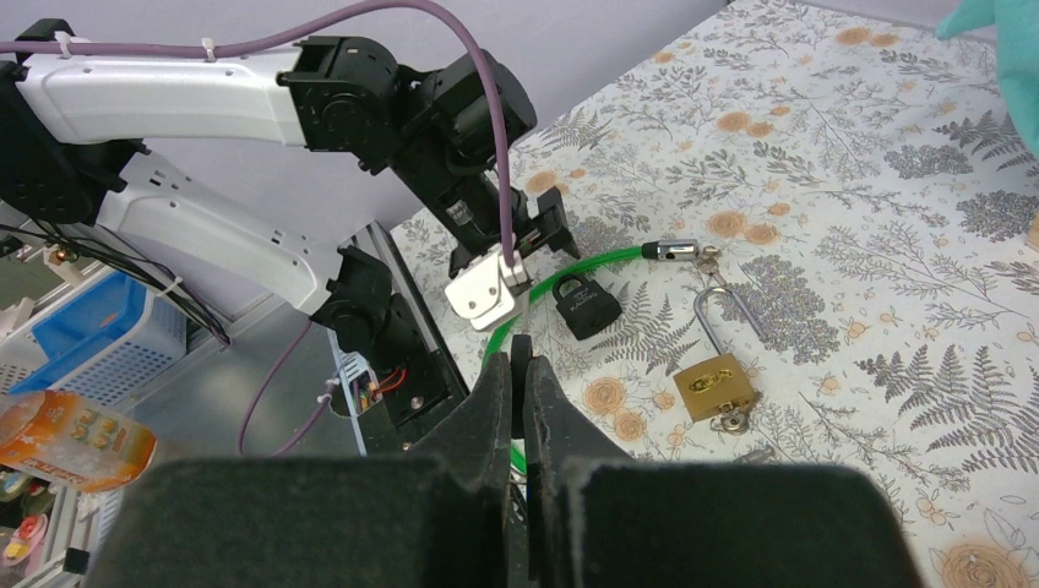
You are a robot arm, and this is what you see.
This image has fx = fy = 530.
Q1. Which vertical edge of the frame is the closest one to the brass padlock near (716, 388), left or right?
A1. right

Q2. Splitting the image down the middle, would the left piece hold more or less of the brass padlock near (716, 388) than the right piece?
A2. less

